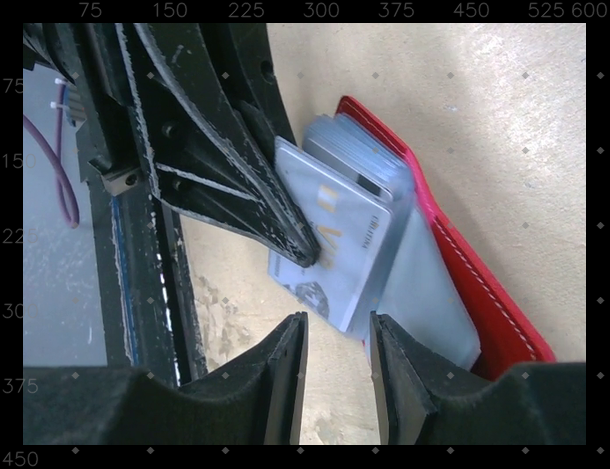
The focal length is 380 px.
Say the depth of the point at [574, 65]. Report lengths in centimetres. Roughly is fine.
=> 15 centimetres
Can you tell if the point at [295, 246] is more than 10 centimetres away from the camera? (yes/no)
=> yes
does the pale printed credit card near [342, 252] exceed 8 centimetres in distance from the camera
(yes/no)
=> yes
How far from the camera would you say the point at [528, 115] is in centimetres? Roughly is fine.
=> 16 centimetres
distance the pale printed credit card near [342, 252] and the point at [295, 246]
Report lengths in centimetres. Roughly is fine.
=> 2 centimetres
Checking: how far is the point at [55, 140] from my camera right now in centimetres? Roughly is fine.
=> 52 centimetres
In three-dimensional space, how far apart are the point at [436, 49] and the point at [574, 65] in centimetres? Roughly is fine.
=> 7 centimetres
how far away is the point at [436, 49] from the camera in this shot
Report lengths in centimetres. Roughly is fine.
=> 19 centimetres
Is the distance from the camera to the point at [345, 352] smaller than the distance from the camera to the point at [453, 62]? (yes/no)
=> no
